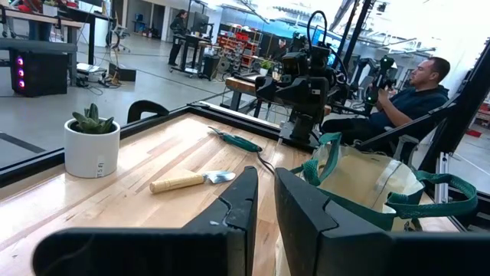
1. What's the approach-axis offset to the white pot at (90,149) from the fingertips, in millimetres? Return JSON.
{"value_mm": 252}
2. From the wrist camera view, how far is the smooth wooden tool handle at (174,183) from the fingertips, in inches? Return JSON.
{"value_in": 13.0}
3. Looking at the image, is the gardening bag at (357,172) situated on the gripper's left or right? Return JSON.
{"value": "right"}
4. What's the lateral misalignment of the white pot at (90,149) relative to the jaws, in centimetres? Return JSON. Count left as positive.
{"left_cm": 25.0}
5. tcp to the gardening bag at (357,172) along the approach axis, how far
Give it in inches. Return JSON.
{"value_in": 8.8}
